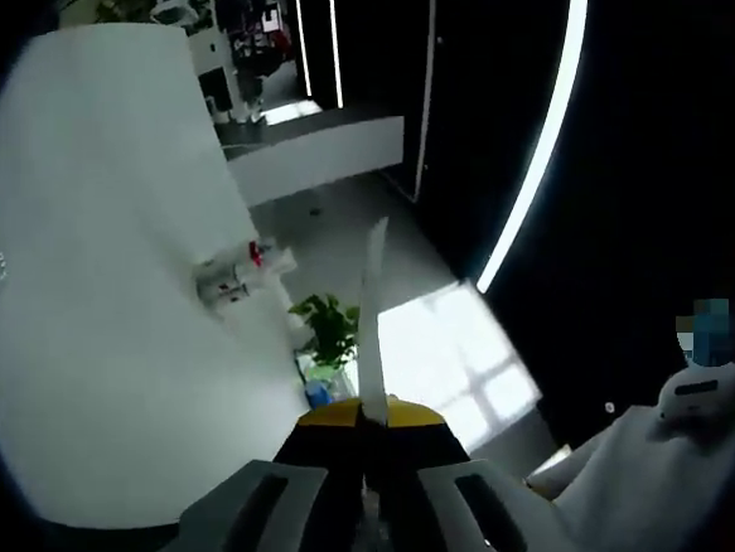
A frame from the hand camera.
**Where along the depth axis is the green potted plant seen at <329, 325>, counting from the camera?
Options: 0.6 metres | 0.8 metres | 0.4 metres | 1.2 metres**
1.2 metres

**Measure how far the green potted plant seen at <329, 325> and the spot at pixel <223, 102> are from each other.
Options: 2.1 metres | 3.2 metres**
2.1 metres

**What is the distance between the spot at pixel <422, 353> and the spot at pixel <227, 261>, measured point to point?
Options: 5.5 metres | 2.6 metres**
2.6 metres

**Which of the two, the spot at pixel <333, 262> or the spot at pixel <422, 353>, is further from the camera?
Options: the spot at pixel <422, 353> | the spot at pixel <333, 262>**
the spot at pixel <333, 262>

